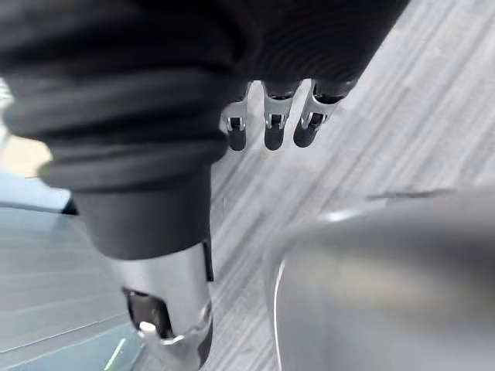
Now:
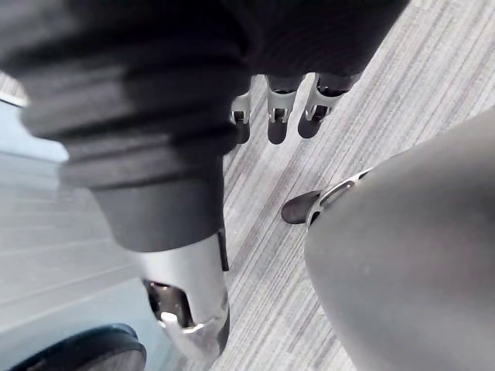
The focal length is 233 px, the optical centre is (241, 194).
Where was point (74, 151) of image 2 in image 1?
on the gripper
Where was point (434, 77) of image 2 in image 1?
[375, 184]
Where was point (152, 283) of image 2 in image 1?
on the gripper
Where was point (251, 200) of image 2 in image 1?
hidden
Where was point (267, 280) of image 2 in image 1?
hidden
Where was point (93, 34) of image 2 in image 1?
on the gripper
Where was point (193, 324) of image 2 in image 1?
on the gripper
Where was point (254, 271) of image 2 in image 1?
hidden
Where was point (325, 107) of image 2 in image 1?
on the gripper
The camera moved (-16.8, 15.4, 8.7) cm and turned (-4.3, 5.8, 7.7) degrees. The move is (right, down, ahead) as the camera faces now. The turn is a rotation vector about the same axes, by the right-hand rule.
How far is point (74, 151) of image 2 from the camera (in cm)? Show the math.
Same point in image 1: it moves with the camera, so can't triangulate
Depth ≈ 5.1 cm
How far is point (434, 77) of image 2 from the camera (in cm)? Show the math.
Same point in image 1: (375, 184)
Lens distortion: small
Corrected for the turn = (375, 184) rotated by (4.3, -5.8, -7.7) degrees = (343, 152)
Parallax in x = 343 - 434 = -91 px
Pixels from centre = 343 - 241 = 102 px
Depth = (focal length * move right - pixels from centre * move ahead) / parallax = (233 * (-16.8) - 102 * 8.7) / (-91) = (-3914.4 - 887.4) / (-91) = -4801.8 / (-91) = 52.8 cm
